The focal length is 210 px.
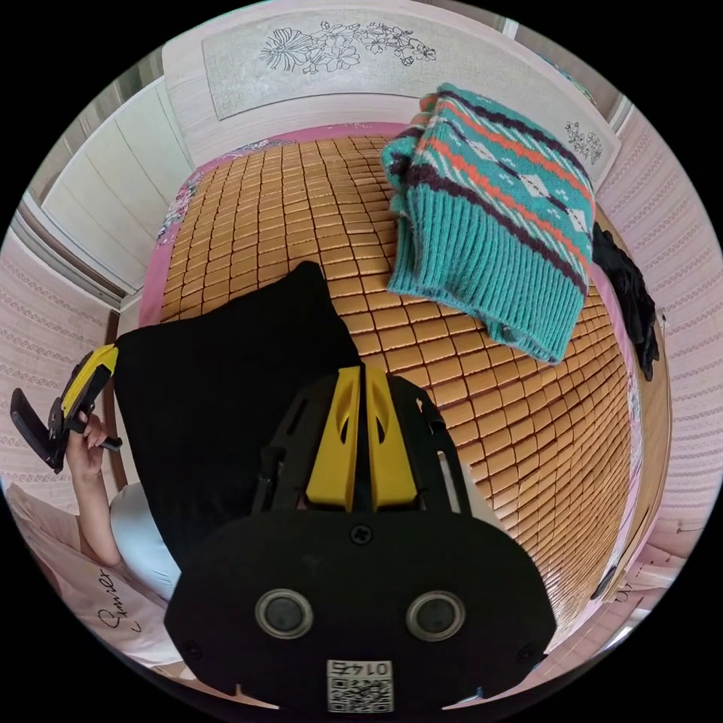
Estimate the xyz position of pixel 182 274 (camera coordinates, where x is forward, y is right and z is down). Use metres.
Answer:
(0.214, -0.252, -0.133)

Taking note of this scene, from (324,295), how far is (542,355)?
250mm

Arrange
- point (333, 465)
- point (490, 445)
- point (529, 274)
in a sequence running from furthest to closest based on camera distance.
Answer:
point (490, 445) > point (529, 274) > point (333, 465)

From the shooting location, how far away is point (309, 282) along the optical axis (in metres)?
0.213

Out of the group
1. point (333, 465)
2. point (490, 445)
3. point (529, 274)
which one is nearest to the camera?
point (333, 465)

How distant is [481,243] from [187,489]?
0.361 metres

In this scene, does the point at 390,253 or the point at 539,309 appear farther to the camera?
the point at 390,253

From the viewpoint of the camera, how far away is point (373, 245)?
9.20 inches

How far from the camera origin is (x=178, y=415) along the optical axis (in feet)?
0.561

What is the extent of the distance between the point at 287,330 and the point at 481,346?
207 millimetres

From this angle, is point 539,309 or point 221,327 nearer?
point 539,309

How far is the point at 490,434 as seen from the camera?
0.648ft

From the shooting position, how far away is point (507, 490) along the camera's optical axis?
183mm

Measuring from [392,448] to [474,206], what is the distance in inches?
7.50

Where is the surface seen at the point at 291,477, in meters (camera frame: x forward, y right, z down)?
(0.062, -0.024, 0.035)

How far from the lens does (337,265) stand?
22.2 cm

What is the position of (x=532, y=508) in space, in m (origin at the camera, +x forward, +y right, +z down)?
(0.175, 0.204, 0.167)

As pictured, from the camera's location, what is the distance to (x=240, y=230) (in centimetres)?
23.1

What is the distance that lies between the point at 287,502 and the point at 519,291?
8.59 inches

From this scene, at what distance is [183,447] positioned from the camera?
0.164 metres

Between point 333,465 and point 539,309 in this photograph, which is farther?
point 539,309

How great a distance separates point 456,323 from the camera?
218mm

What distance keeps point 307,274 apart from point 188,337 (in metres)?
0.155
